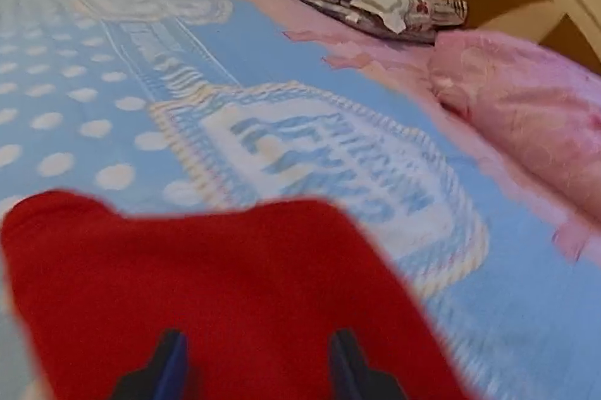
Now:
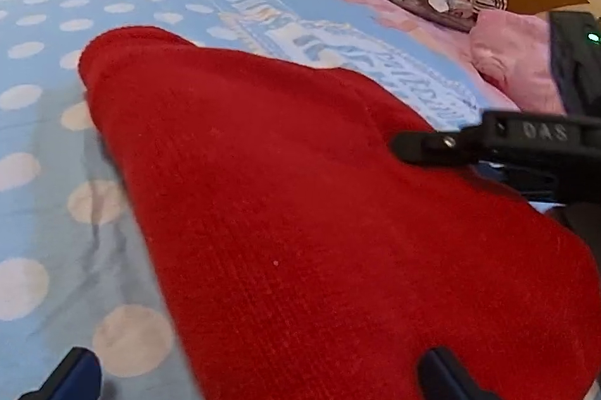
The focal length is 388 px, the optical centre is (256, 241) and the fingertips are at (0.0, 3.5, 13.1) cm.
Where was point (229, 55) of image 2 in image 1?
[136, 233]
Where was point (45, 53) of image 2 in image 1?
out of view
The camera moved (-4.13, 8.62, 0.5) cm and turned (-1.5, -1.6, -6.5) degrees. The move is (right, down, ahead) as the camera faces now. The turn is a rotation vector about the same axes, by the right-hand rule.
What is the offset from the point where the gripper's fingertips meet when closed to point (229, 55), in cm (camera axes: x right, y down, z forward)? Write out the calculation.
In image 1: (136, 233)
Lens distortion: too large to triangulate
Estimated depth ≈ 19.4 cm
Right of the camera ≈ -1.5 cm
Down from the camera ≈ -10.2 cm
Offset = (right, down, depth) - fingertips = (-1.5, -10.2, 19.4) - (0.0, 3.5, 13.1) = (-1.5, -13.7, 6.3) cm
If I closed now, would that point be between the fingertips? no
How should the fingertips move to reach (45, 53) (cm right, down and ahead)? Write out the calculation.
In image 1: out of view, so can't triangulate
Estimated depth ≈ 24.0 cm
Right of the camera ≈ -16.2 cm
Down from the camera ≈ -14.5 cm
Offset = (right, down, depth) - fingertips = (-16.2, -14.5, 24.0) - (0.0, 3.5, 13.1) = (-16.2, -18.0, 10.9) cm
If I closed now, would that point be between the fingertips? no
